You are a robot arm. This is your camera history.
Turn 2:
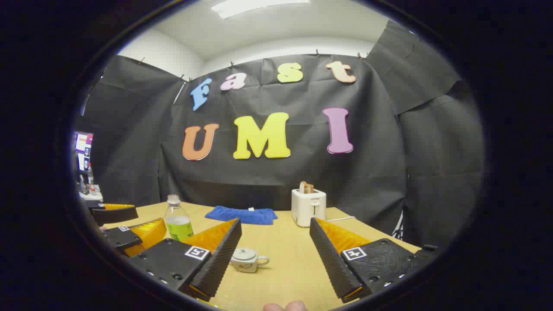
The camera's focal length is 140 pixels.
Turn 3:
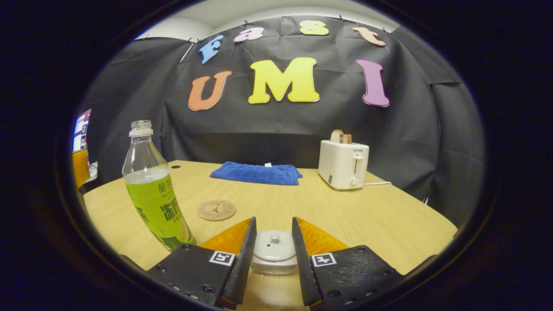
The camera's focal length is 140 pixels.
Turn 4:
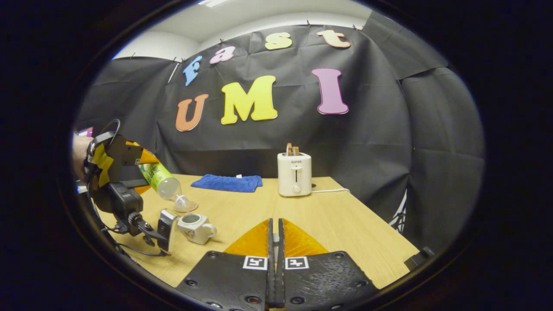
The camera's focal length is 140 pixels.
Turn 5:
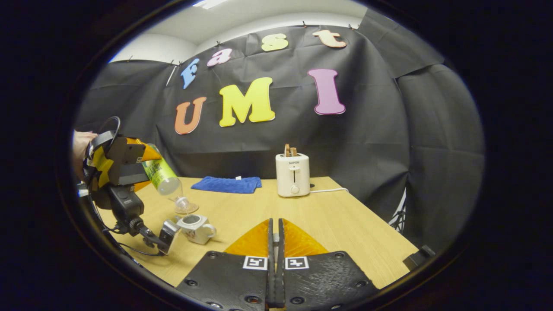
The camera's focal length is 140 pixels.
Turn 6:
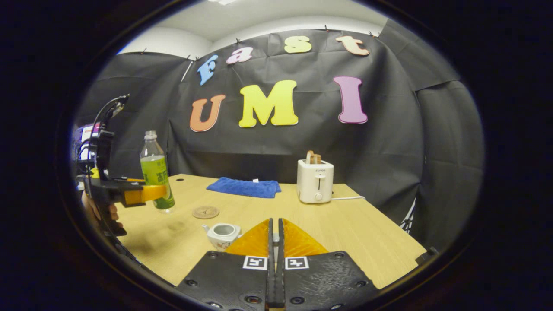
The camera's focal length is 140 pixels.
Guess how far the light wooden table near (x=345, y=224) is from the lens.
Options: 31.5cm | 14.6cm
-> 31.5cm
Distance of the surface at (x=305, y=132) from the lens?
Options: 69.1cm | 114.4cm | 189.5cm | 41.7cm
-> 69.1cm
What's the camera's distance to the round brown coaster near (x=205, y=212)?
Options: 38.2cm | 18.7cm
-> 38.2cm
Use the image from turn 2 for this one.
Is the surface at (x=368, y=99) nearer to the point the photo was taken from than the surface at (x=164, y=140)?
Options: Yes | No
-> Yes
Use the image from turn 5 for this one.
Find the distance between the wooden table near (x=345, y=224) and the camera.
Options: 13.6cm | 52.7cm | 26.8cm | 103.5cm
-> 26.8cm
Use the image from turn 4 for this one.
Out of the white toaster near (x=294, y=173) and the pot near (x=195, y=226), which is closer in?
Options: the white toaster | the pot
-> the pot
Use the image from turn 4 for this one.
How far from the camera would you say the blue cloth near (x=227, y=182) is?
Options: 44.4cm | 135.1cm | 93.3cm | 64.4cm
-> 64.4cm
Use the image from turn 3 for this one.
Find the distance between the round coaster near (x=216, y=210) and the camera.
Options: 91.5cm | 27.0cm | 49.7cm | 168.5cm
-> 27.0cm
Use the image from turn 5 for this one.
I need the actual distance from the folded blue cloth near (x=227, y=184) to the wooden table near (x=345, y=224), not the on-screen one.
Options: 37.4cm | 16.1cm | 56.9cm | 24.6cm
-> 56.9cm
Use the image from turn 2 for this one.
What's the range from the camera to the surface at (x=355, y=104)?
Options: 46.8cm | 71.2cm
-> 71.2cm
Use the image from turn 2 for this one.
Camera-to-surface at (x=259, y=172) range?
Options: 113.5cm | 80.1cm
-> 80.1cm
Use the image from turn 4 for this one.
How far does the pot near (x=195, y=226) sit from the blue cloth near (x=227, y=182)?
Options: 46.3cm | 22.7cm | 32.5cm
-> 46.3cm
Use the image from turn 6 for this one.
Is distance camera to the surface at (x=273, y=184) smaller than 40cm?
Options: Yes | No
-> No
